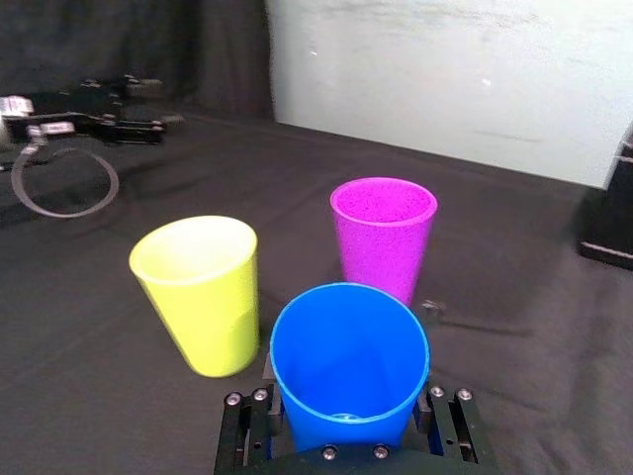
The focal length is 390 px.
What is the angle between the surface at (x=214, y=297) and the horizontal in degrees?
83
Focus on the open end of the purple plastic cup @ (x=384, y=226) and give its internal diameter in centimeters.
6
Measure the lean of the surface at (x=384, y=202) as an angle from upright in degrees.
3
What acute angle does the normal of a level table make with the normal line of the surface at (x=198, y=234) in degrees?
67
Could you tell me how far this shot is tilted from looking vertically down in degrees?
57
